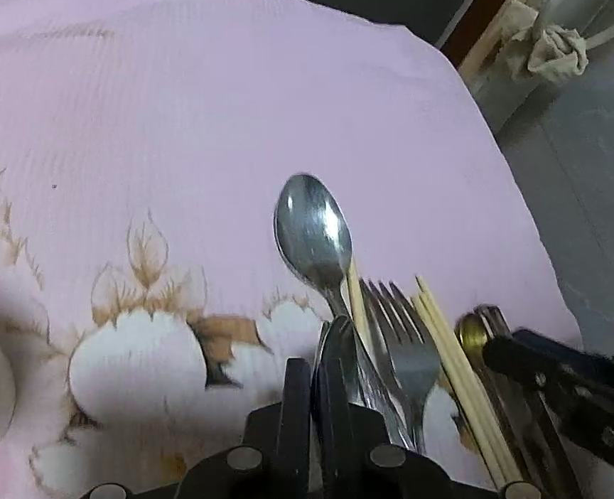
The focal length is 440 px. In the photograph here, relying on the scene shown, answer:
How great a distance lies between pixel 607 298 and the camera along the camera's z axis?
2.000 feet

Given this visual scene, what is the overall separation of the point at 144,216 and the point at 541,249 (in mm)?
263

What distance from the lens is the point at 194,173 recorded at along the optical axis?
0.674 feet

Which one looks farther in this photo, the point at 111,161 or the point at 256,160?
the point at 256,160

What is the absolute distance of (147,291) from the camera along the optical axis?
16.7 cm

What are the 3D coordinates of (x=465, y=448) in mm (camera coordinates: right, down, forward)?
(73, 92, 179)

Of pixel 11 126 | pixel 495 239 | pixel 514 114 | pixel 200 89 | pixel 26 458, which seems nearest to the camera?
pixel 26 458

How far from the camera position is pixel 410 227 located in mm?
242

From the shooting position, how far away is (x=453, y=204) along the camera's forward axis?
0.267 m

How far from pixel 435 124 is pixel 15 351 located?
0.297 meters

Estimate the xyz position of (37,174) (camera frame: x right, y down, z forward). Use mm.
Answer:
(-122, -35, 170)

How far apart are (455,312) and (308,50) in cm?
20.3

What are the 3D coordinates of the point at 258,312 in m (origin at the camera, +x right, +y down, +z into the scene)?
(-0.020, 0.026, 0.182)

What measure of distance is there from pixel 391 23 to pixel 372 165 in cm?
100.0

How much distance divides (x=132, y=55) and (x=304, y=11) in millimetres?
159

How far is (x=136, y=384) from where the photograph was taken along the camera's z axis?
0.146 m

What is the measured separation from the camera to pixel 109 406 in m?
0.139

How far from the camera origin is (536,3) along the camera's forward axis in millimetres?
610

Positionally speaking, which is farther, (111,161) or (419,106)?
(419,106)

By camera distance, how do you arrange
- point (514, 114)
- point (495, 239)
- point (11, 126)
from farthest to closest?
point (514, 114), point (495, 239), point (11, 126)

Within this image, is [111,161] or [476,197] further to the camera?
[476,197]

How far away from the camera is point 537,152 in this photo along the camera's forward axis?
787mm

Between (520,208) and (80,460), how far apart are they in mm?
314
